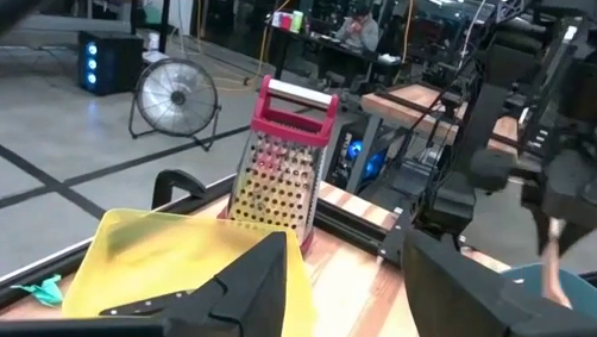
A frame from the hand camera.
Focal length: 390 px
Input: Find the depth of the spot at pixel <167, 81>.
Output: 2.76 m from the camera.
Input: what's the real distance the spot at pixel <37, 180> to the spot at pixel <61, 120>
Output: Around 0.83 m, point to point.
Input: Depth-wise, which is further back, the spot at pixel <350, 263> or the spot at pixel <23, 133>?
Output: Probably the spot at pixel <23, 133>.
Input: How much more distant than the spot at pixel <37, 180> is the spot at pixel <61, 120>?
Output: I'd say 0.68 m.
